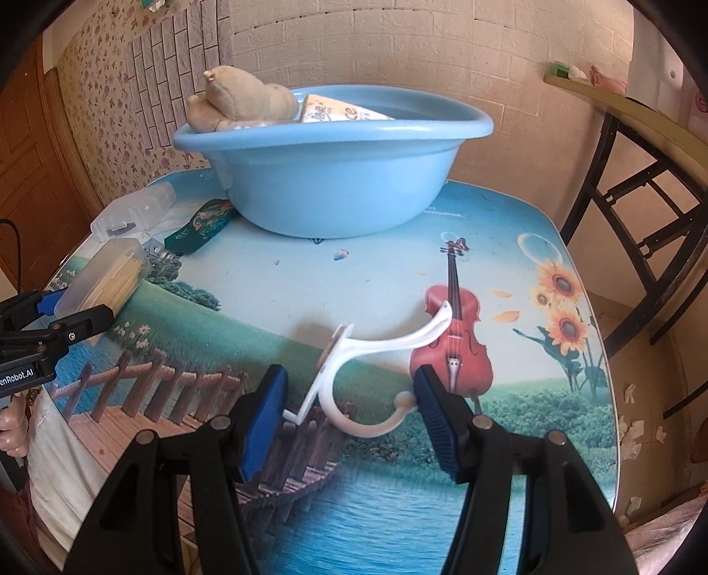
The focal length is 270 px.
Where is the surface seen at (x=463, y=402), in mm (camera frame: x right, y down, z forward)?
(38, 35, 82)

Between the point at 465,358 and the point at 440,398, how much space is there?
2.17 inches

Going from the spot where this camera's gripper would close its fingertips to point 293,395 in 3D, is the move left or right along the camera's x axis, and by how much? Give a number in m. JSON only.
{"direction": "left", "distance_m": 0.028}

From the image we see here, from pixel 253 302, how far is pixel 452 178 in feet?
2.387

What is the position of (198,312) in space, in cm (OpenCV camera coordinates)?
(-9.7, 0.9, 15.4)

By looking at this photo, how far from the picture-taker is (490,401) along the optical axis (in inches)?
4.54

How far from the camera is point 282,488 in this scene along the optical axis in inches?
3.61

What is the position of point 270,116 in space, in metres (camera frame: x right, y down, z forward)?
(-0.056, -0.126, 0.152)

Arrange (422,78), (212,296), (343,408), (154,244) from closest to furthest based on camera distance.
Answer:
1. (343,408)
2. (212,296)
3. (154,244)
4. (422,78)

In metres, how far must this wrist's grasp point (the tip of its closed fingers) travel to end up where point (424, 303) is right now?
0.061

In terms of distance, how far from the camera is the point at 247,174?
0.139m

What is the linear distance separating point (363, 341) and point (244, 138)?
0.112 meters

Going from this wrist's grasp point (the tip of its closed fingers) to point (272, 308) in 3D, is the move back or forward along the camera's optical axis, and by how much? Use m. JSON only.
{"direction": "forward", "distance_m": 0.027}

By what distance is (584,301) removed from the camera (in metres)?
0.156

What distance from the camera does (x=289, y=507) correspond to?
0.086 m

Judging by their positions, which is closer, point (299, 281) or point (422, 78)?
point (299, 281)

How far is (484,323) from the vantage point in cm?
14.7

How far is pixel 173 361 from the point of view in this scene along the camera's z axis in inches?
5.12

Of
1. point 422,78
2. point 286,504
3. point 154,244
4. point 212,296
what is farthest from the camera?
point 422,78

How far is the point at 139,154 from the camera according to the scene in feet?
2.947

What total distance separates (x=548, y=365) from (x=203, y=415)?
0.190m

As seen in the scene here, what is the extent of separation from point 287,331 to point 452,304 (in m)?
0.098

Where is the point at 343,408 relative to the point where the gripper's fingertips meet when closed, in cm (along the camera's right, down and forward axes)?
(-0.4, 1.4, -1.2)

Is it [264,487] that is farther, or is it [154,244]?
[154,244]

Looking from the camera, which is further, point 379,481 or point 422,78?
point 422,78

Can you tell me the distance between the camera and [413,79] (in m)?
0.507

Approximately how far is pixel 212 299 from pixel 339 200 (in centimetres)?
10.2
